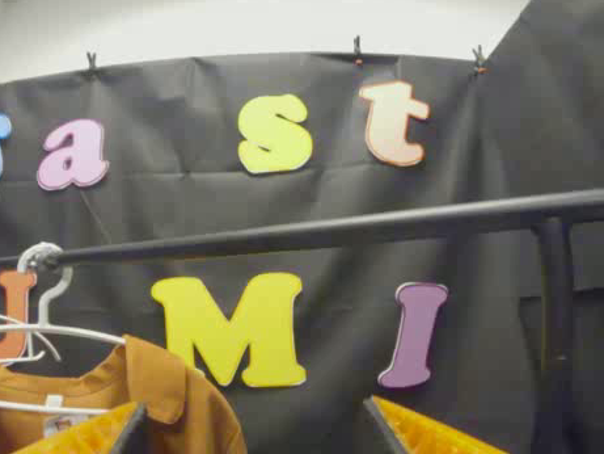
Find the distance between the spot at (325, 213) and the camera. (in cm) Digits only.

104.8

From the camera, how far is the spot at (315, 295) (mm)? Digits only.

975

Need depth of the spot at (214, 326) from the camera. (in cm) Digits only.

92.6

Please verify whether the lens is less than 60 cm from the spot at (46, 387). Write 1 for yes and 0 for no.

1

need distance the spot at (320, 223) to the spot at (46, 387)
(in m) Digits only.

0.360

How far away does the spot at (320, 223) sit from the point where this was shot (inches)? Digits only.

9.7

